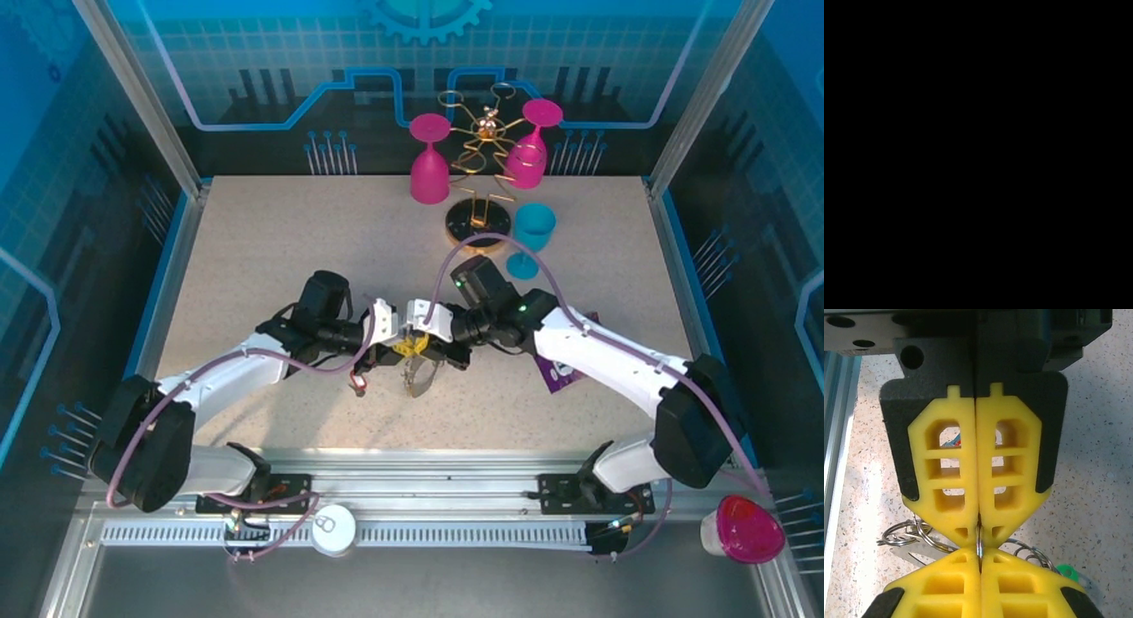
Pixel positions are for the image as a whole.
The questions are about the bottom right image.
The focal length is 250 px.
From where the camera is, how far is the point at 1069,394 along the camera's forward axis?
0.996 ft

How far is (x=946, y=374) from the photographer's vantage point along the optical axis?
69 mm

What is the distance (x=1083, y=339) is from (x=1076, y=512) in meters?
0.192

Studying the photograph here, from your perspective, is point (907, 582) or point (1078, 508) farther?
point (1078, 508)

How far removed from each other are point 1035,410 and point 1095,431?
24.3 cm

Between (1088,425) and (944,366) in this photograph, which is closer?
(944,366)

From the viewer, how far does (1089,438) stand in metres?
0.283

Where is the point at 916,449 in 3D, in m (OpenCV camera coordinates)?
(-0.019, -0.004, 0.077)

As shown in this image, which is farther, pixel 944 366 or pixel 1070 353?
pixel 1070 353

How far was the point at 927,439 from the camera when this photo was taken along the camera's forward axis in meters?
0.077

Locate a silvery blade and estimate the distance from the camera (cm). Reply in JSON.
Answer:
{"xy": [917, 552], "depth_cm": 23.5}

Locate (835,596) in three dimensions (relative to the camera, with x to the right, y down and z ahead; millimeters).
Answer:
(-127, 118, 219)

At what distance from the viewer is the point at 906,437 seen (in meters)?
0.075

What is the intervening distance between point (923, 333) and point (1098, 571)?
0.814ft

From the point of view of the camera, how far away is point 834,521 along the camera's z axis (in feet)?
0.799

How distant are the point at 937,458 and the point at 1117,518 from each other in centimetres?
23.8

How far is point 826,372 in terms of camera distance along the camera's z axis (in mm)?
306

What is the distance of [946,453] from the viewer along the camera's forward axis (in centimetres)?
7.8
